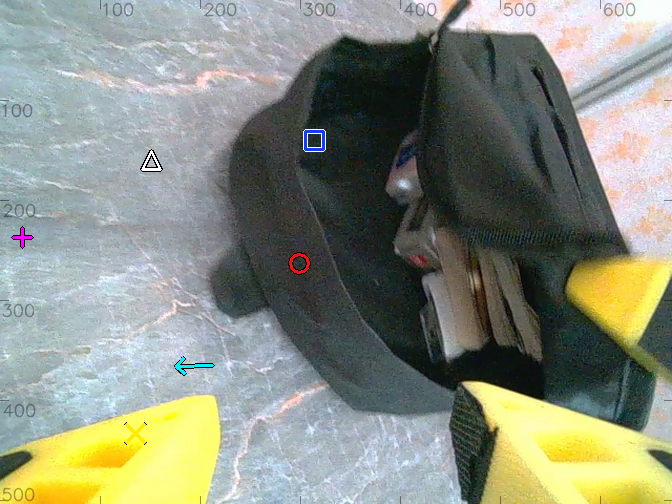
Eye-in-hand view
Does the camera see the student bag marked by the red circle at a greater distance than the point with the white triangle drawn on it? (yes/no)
No.

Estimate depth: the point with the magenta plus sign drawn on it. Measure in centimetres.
22.7

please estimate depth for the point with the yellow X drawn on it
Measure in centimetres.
7.1

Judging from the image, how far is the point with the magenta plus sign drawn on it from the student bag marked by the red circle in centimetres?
15.5

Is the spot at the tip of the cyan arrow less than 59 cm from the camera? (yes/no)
Yes.

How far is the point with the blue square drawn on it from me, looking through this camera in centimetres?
34.4

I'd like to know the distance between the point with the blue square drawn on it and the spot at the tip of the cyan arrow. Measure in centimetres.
20.4

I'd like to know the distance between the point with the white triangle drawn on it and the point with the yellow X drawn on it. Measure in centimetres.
25.0

